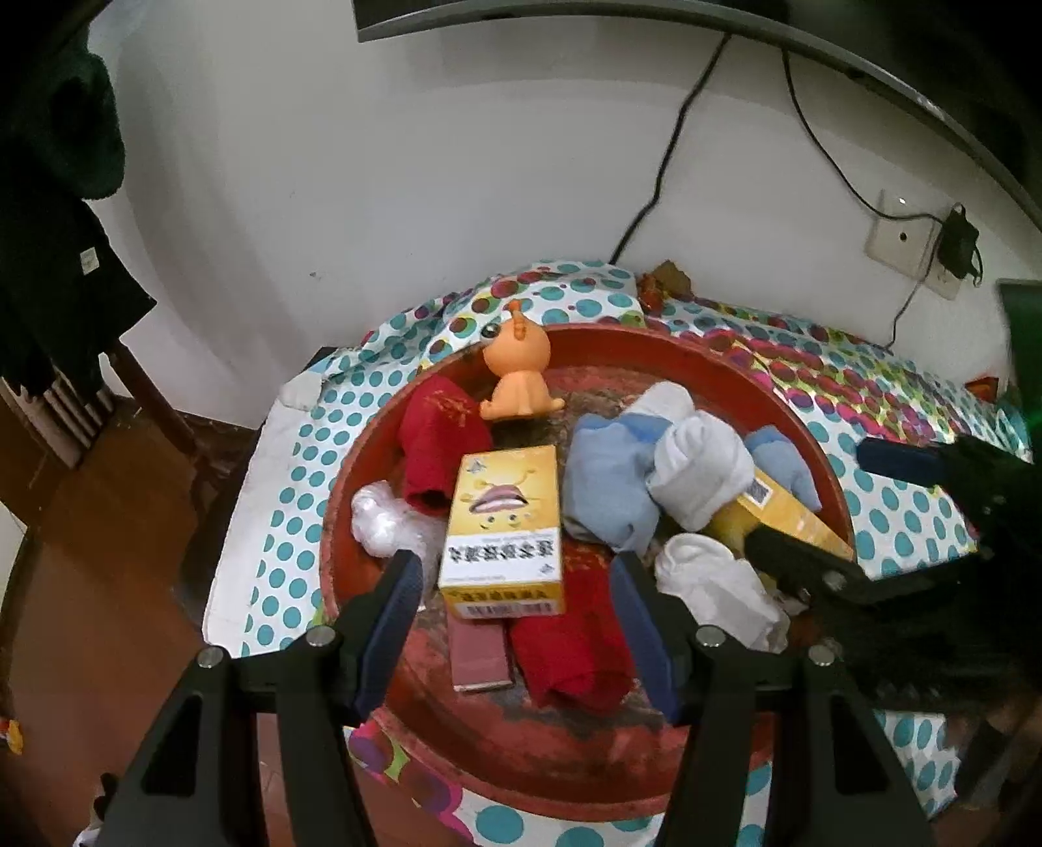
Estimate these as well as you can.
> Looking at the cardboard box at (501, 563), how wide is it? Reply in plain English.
In reality, the cardboard box at (501, 563) is 5.1 cm wide.
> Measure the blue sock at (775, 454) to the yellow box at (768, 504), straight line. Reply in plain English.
The yellow box at (768, 504) lies at a distance from the blue sock at (775, 454) of about 4.7 cm.
